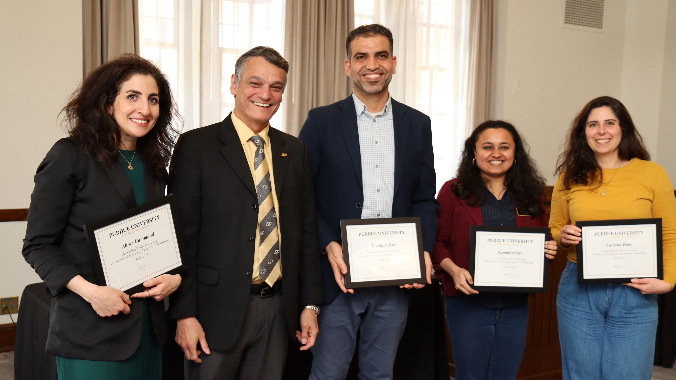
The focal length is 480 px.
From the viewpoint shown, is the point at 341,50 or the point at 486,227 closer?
the point at 486,227

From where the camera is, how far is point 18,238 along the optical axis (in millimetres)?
3404

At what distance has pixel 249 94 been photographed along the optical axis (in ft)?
5.39

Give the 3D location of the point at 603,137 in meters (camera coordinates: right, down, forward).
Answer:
(1.12, -0.22, 2.04)

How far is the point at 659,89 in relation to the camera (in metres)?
5.64

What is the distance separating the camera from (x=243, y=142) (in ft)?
5.46

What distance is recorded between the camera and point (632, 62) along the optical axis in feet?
19.2

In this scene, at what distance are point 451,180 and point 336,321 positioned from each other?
86cm

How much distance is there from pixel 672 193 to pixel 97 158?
84.9 inches

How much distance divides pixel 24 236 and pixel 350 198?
2.76m

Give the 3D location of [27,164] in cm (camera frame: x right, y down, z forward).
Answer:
(-220, -18, 342)

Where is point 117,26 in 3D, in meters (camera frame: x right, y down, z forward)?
(-1.73, -1.28, 3.78)

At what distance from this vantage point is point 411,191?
201 centimetres

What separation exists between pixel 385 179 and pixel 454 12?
413 cm

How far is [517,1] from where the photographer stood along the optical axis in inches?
211

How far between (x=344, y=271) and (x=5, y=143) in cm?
288

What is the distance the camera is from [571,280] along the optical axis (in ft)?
6.76

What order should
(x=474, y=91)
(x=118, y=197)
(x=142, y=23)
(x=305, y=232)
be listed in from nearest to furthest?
(x=118, y=197) < (x=305, y=232) < (x=142, y=23) < (x=474, y=91)

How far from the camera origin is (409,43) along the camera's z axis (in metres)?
5.23

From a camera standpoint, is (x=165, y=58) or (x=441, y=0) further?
(x=441, y=0)

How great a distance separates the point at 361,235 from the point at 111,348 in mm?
893

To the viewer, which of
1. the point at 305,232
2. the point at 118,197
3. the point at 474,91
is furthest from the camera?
the point at 474,91

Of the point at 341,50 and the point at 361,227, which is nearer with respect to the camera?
the point at 361,227
